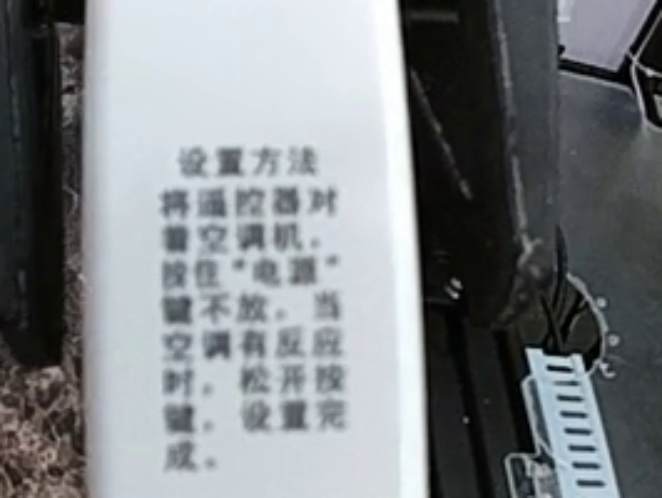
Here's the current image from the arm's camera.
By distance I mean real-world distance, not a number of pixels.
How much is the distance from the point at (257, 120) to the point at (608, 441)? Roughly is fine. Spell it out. seventeen inches
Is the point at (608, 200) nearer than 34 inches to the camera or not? yes
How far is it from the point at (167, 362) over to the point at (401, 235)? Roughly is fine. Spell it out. one inch
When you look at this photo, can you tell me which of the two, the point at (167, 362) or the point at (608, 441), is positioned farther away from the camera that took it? the point at (608, 441)
